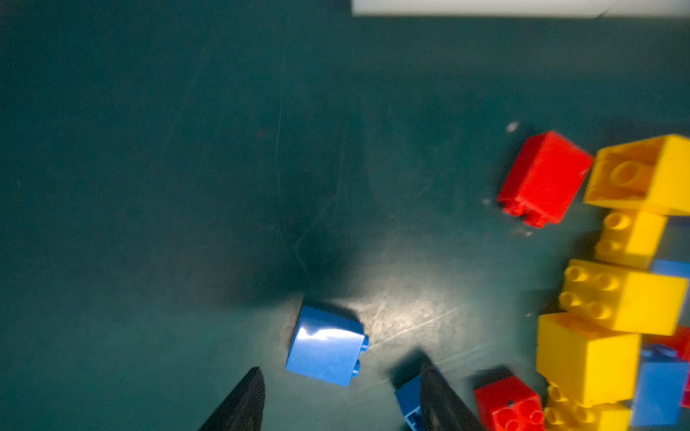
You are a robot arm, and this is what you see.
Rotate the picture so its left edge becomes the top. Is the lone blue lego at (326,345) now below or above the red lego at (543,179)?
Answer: above
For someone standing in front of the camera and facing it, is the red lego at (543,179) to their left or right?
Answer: left
